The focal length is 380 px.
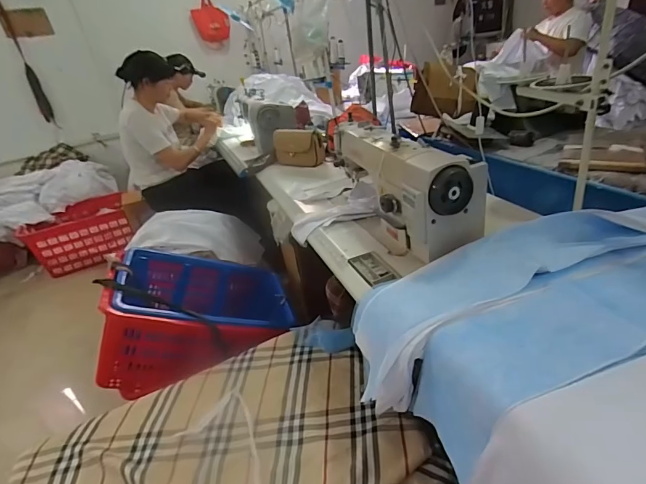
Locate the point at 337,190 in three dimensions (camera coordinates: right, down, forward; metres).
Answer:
(0.051, -0.166, 1.238)

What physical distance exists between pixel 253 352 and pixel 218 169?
147.2cm

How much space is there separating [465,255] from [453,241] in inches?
2.50

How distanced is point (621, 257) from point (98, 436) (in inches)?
46.26

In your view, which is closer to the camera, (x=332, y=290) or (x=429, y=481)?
(x=429, y=481)

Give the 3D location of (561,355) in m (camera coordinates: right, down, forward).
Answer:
(0.327, 0.155, 0.494)

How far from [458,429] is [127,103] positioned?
6.384 feet

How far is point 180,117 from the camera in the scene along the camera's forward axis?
7.703 feet

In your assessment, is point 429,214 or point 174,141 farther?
point 174,141

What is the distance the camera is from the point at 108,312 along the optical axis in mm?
1135

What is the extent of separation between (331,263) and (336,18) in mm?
1997

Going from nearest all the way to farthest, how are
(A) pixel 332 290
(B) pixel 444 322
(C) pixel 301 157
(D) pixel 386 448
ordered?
(B) pixel 444 322 → (D) pixel 386 448 → (A) pixel 332 290 → (C) pixel 301 157

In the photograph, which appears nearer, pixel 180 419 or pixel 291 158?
pixel 180 419

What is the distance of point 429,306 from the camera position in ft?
2.127

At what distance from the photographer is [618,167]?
1019 mm

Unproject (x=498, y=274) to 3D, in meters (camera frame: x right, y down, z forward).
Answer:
(0.313, 0.058, 0.655)

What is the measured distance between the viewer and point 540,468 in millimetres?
392

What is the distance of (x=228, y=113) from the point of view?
2510mm

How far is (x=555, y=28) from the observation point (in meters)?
2.032

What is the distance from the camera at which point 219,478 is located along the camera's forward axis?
0.803 metres

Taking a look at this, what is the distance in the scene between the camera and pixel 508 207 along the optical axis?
3.255ft

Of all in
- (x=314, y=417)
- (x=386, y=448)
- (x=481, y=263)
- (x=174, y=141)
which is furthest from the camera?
(x=174, y=141)

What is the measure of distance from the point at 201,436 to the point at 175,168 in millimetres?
1463
